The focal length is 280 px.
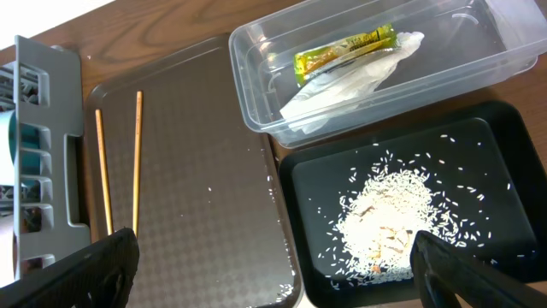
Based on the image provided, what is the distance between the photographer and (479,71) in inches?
10.34

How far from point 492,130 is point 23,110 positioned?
62.0 centimetres

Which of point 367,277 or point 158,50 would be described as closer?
point 367,277

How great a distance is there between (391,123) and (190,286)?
351 mm

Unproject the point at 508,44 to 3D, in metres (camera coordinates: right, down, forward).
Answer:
(0.274, -0.125, 0.317)

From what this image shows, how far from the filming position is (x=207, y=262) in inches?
15.25

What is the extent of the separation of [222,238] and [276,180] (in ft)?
0.36

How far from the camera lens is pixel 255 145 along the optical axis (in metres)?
0.40

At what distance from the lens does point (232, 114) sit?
41.3 centimetres

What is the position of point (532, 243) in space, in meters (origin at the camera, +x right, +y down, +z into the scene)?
(0.287, 0.099, 0.302)

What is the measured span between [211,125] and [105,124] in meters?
0.20

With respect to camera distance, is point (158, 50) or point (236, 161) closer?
point (236, 161)

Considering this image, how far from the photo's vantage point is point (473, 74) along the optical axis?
0.26 m

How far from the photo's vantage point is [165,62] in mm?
456

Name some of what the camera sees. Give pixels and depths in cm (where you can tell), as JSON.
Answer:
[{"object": "black tray", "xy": [479, 138], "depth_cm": 33.0}, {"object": "clear tub", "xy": [257, 128]}, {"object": "yellow-green wrapper", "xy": [342, 53], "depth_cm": 36.1}]

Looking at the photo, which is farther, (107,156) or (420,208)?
(107,156)

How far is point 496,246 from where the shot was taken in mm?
309

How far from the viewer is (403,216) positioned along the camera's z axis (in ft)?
1.10
